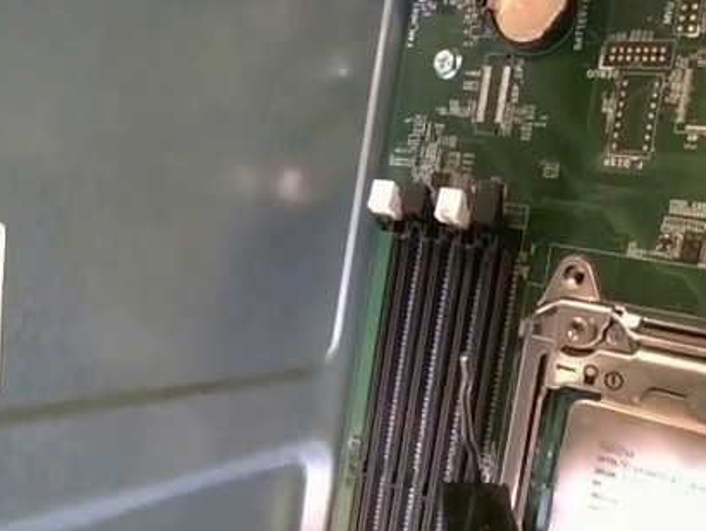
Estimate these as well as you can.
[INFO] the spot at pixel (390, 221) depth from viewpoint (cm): 18.0
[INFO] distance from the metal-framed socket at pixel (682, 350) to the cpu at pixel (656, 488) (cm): 3.2
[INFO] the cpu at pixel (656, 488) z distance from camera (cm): 14.4
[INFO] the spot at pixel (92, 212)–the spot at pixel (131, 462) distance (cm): 5.5
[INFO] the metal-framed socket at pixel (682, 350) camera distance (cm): 14.3
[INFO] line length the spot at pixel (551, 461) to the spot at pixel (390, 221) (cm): 7.3
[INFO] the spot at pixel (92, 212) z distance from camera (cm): 13.3
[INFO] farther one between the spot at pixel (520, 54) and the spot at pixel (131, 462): spot at pixel (520, 54)
